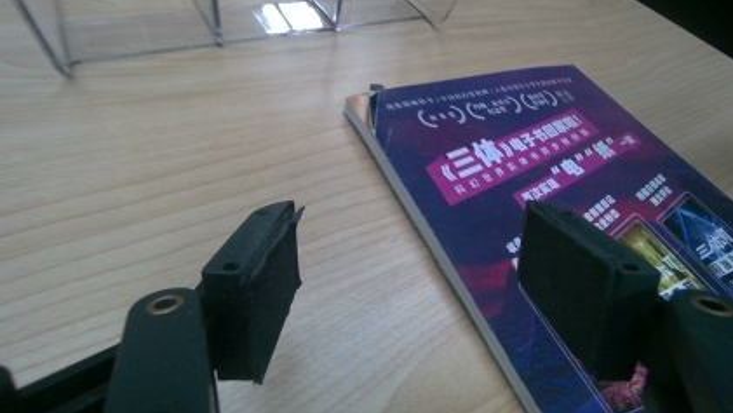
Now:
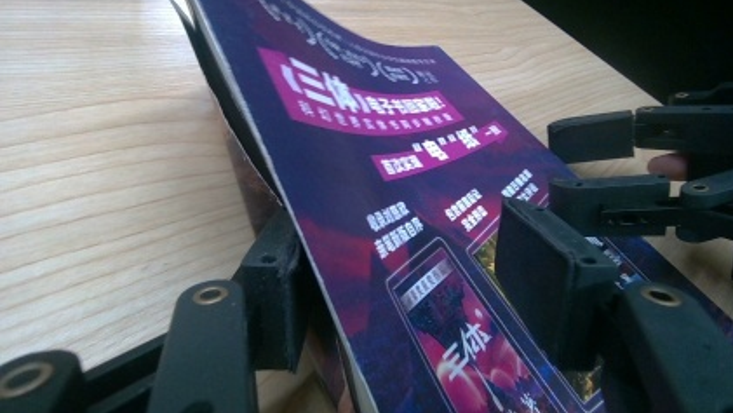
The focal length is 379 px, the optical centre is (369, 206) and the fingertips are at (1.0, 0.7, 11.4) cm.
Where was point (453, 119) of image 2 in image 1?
[590, 133]
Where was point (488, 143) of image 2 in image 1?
[623, 152]
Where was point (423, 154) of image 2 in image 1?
[561, 174]
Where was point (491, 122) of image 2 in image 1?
[626, 133]
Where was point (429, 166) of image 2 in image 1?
[565, 184]
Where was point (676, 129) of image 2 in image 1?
out of view
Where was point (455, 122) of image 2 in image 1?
[591, 136]
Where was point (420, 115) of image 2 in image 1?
[559, 137]
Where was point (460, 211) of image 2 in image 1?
[592, 217]
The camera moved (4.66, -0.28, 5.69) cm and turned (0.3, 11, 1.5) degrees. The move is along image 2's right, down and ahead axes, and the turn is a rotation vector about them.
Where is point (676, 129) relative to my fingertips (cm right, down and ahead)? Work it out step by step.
Match in image 1: out of view, so can't triangulate
Depth by eye: about 17.7 cm
Right of the camera: about 14.5 cm
Down from the camera: about -3.6 cm
Offset = (right, down, depth) - fingertips = (14.5, -3.6, 17.7) - (1.0, 0.7, 11.4) = (13.5, -4.3, 6.3) cm
Would the fingertips close on that exact spot? no
